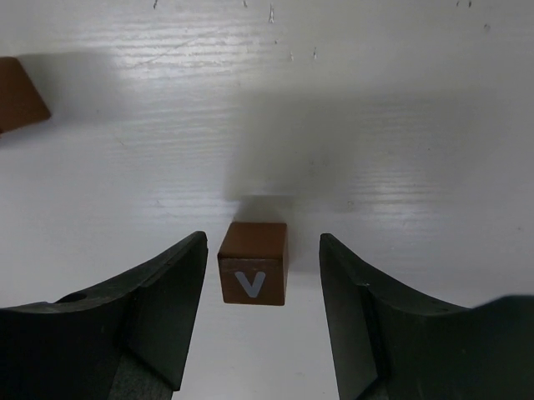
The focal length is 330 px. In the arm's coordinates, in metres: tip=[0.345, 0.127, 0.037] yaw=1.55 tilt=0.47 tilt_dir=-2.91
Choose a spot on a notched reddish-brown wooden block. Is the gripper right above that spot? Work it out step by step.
Notched reddish-brown wooden block: at (253, 253)
Where the gripper would land: (261, 239)
Gap right in the picture ≈ -0.001 m
Gap up in the picture ≈ 0.002 m
Picture right, in the arm's axes = (cos(yaw), sin(yaw)) = (cos(1.55), sin(1.55)) = (0.021, 1.000)
Picture up, in the arm's axes = (-sin(yaw), cos(yaw)) = (-1.000, 0.021)
Move = gap right × picture right + gap up × picture up = -0.001 × (0.021, 1.000) + 0.002 × (-1.000, 0.021) = (-0.002, -0.001) m
Target = tip + move = (0.345, 0.127) + (-0.002, -0.001) = (0.343, 0.126) m
Distance to move = √((-0.002)² + (-0.001)²) = 0.002 m
Lined up (within 0.02 m)? 0.002 < 0.02, so yes
